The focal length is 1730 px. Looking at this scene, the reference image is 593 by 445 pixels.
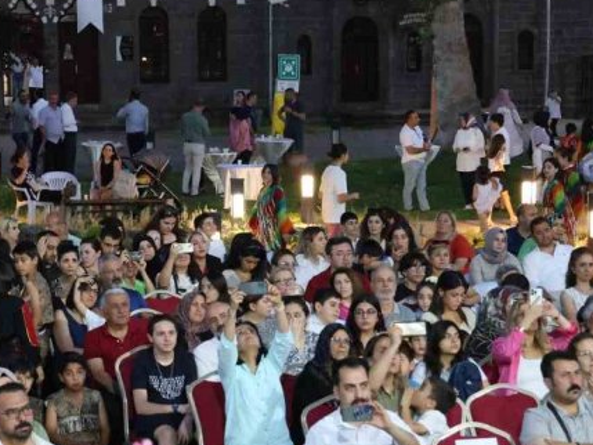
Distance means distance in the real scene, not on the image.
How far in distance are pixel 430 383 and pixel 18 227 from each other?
7.74 metres

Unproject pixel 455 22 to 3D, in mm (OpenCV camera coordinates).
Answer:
(2930, -3701, 32562)

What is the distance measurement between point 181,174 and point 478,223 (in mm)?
8539

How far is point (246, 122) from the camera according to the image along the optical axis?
1065 inches

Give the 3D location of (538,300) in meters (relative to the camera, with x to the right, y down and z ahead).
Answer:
(1.33, 0.43, 9.72)

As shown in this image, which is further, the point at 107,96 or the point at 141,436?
the point at 107,96

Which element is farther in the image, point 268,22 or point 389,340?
point 268,22

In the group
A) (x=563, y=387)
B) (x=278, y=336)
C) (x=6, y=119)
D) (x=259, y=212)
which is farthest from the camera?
(x=6, y=119)

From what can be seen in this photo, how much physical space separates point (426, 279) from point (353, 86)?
107 feet

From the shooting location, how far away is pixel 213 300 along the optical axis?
36.6 feet

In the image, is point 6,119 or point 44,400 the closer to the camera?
point 44,400

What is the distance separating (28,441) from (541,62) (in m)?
37.9

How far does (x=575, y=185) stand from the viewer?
738 inches

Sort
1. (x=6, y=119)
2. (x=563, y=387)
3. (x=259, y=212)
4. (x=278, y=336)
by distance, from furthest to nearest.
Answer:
(x=6, y=119) > (x=259, y=212) > (x=278, y=336) > (x=563, y=387)

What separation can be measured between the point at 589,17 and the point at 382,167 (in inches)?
650

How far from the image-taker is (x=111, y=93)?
142ft

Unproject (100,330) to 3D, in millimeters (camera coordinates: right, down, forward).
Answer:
(-1207, 669, 10623)

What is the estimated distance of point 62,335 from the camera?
438 inches

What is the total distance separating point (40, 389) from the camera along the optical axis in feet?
35.7

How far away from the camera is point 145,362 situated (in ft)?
32.3

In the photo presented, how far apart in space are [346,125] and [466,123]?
19113 millimetres

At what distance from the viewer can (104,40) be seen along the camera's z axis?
141 ft

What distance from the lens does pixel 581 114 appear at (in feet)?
148
